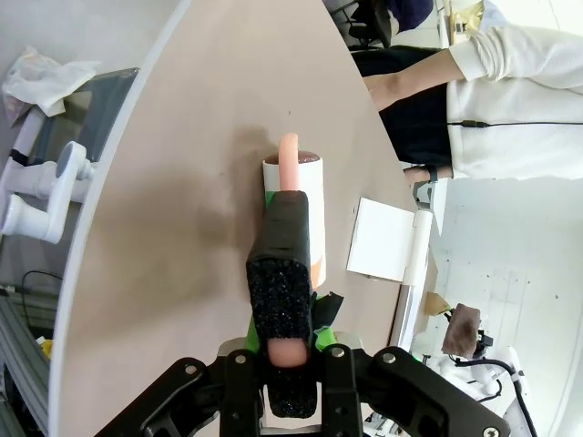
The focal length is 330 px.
### Estimate the distance between the camera and the black foam grip @ <281, 291>. Use a full sentence.
Seen from the camera, the black foam grip @ <281, 291> lies at a depth of 0.100 metres.

### Which is nearest the camera out of pixel <89, 273> and pixel <216, 129>? Use a full sentence.
For pixel <89, 273> versus pixel <216, 129>, closer to the camera is pixel <89, 273>.

### From pixel <89, 273>, how far is pixel <292, 213>? Use a full sentence.
The vector from pixel <89, 273> to pixel <292, 213> has a length of 0.101 metres.

### Estimate depth: pixel <528, 279>. Use a full sentence.
In camera coordinates, pixel <528, 279> has a depth of 3.405 metres.

